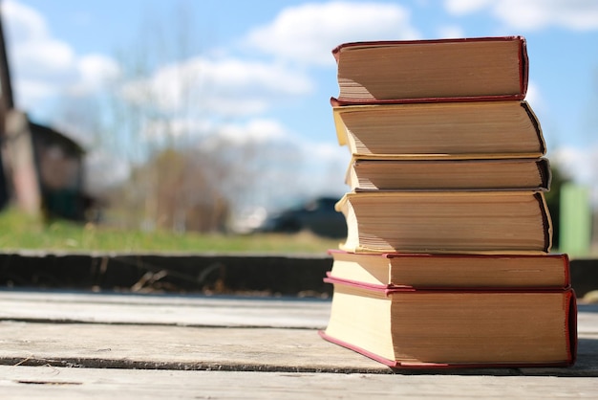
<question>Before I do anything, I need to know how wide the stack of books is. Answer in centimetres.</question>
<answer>13.8 cm</answer>
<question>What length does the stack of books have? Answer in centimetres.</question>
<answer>22.2 cm</answer>
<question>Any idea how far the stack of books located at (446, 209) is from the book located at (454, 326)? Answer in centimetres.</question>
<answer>8.0 cm</answer>
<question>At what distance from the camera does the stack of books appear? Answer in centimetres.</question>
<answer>74.4 cm</answer>
